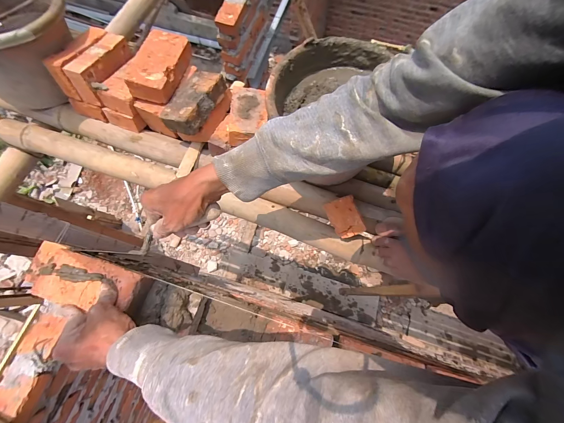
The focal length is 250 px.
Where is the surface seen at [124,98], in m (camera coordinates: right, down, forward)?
(-0.335, -0.241, 0.524)

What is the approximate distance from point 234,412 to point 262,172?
0.246 meters

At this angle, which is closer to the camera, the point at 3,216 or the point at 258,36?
the point at 3,216

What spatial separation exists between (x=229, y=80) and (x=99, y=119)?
2.780 feet

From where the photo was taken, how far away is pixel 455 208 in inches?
6.77

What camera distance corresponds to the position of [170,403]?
25.2cm

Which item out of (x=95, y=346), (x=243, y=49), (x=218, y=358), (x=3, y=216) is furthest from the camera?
(x=243, y=49)

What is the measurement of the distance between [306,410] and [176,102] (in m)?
0.556

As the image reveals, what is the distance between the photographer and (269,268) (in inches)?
114.04

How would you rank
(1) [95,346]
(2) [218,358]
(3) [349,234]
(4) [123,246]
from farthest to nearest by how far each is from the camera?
(4) [123,246] > (3) [349,234] > (1) [95,346] > (2) [218,358]

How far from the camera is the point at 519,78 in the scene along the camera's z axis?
187 millimetres

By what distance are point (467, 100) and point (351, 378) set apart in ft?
0.866

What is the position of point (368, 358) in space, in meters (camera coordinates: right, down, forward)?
(0.091, 0.155, 0.259)

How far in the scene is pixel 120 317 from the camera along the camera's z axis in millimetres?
326

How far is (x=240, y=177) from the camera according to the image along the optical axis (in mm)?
314

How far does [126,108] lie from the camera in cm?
53.8

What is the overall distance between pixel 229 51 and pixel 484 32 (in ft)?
3.697

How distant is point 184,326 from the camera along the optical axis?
0.427 m

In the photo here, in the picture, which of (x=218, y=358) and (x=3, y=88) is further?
(x=3, y=88)

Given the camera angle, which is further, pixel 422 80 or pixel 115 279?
pixel 115 279

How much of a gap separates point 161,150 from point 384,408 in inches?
24.06

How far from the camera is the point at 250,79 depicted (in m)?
1.298

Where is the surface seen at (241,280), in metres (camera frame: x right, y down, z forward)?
(-0.468, 0.804, 2.852)
